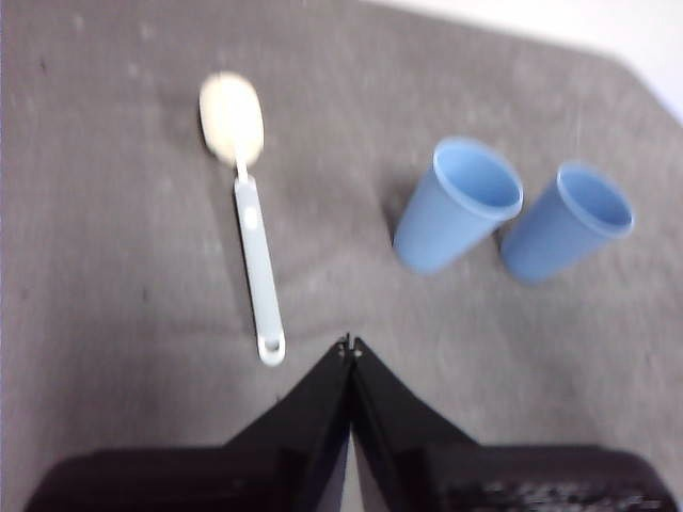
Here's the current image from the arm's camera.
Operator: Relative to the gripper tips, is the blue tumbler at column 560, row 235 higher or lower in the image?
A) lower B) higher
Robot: B
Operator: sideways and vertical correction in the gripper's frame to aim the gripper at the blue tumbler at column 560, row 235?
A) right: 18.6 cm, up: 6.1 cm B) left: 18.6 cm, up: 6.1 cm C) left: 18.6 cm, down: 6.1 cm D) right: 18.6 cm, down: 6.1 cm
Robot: D
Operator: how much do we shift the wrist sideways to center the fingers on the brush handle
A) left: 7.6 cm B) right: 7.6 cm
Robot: A
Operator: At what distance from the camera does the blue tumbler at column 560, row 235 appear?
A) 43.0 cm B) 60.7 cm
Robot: A
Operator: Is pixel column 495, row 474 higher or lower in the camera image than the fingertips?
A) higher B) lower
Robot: B
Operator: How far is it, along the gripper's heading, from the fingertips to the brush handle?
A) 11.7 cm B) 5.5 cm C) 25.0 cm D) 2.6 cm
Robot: C
